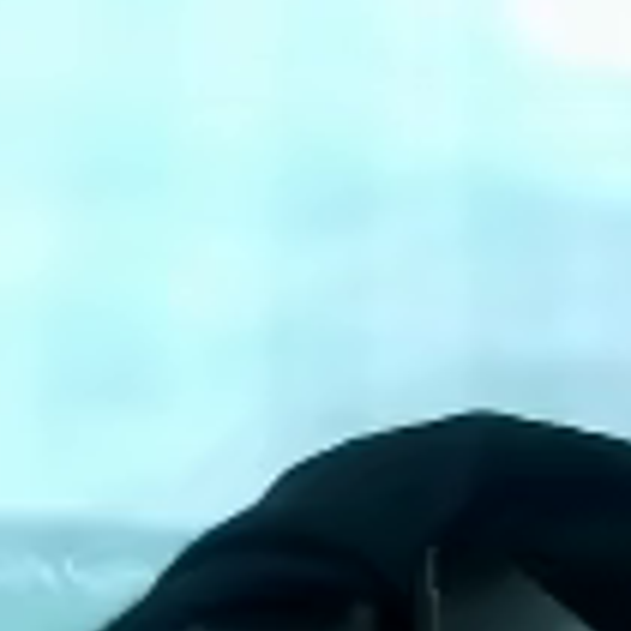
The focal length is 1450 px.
How far away does the point at x=51, y=357 sit from the point where this was shot? Use inches. Round it. -> 19
How far away does the point at x=147, y=249 sit from the point where this was shot? Use inches. Round it. -> 20
How far away does the point at x=519, y=171 sit from the point where this was shot? Use inches. Round it. -> 22
How far away does the point at x=477, y=261 sit from the point where this was shot? Use inches. Round it. -> 21
How far away does the point at x=87, y=285 sit from the point where this was shot? Use inches. Round it. -> 19
How far away does the point at x=519, y=123 sit from the point where this was shot? Use inches. Round it. -> 22
the depth at the point at x=573, y=99? Use inches. Round it. -> 22
